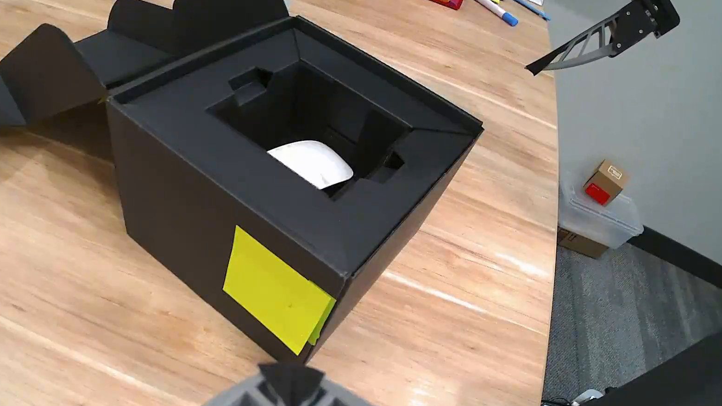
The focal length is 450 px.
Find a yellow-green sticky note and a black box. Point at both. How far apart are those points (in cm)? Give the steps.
Yellow-green sticky note: pixel (282, 300), depth ≈ 31.5 cm
Black box: pixel (237, 223), depth ≈ 29.6 cm
Difference across the image ≈ 6.0 cm
Depth difference = 31.5 − 29.6 = 1.9 cm
Total distance = √(difference across the image² + depth difference²) = √(6.0² + 1.9²) = 6.3 cm
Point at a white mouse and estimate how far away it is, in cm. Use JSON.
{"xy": [307, 157], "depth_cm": 39.6}
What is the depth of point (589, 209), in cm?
150.9
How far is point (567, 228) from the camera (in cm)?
159.4
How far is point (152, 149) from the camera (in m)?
0.309
